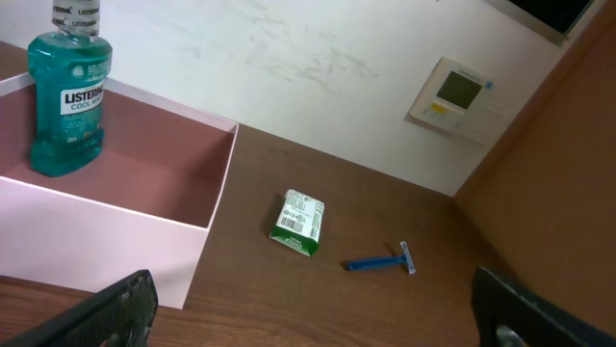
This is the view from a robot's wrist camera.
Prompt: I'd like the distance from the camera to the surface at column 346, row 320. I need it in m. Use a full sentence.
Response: The distance between the lens and the surface at column 346, row 320 is 0.317 metres.

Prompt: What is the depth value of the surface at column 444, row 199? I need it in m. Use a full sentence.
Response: The surface at column 444, row 199 is at a depth of 0.732 metres.

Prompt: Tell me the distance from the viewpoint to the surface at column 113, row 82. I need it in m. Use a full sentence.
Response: The surface at column 113, row 82 has a depth from the camera of 0.334 metres.

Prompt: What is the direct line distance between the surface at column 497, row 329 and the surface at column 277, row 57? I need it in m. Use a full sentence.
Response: Measured in 3D, the distance from the surface at column 497, row 329 to the surface at column 277, row 57 is 0.544 metres.

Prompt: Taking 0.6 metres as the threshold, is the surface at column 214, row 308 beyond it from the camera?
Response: no

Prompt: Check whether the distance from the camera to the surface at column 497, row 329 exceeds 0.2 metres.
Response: no

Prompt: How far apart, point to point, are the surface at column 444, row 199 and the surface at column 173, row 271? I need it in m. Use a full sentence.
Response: Taking depth into account, the surface at column 444, row 199 and the surface at column 173, row 271 are 0.654 metres apart.

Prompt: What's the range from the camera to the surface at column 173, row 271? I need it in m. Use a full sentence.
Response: The estimated depth of the surface at column 173, row 271 from the camera is 0.237 metres.

